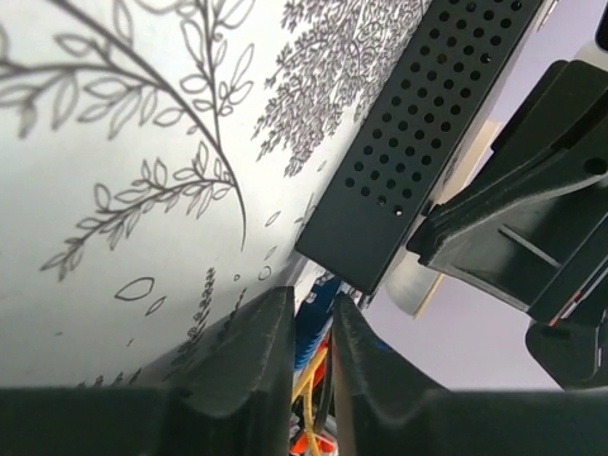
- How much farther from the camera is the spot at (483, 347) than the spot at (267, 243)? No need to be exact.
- 66 centimeters
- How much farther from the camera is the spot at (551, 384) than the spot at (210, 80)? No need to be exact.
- 69 centimeters
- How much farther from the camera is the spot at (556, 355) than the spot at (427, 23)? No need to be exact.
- 17 centimeters
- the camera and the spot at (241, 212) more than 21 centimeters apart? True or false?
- false
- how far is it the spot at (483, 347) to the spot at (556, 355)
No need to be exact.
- 50 centimeters
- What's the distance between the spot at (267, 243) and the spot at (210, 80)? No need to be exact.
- 6 centimeters
